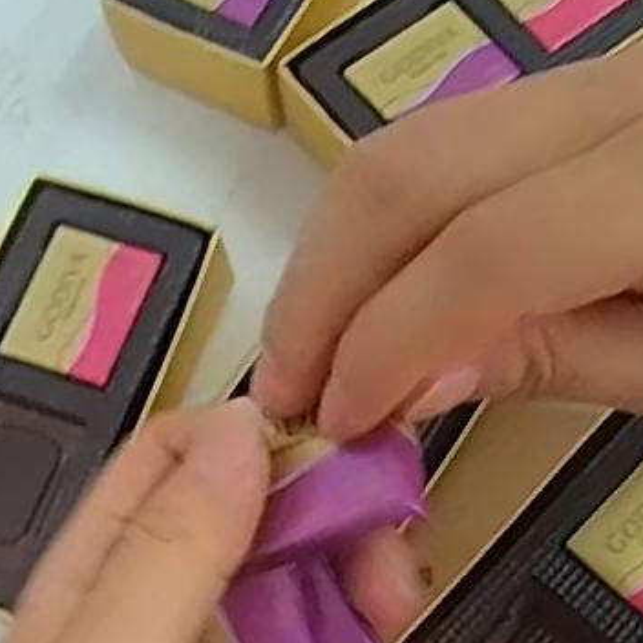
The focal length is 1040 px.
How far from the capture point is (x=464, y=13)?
1.015ft

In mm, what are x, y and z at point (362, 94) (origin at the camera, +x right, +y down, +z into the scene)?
(12, -61, 300)

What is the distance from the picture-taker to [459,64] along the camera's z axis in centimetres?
30.3

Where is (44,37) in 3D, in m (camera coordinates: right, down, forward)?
(-0.088, -0.089, 0.352)

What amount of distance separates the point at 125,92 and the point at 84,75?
0.048 ft

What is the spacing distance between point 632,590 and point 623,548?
0.034 feet

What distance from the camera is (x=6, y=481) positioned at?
0.264 meters

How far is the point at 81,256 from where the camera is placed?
0.286 meters

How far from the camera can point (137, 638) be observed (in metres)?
0.153

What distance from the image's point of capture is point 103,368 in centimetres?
27.2

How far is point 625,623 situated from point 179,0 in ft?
0.696

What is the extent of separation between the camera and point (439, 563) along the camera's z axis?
274 millimetres

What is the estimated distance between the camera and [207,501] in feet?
0.543

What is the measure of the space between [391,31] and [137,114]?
3.32 inches

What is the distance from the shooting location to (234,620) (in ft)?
0.582

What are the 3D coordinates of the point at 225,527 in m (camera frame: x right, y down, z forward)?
(-0.015, 0.033, 0.164)

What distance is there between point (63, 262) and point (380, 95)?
0.098m
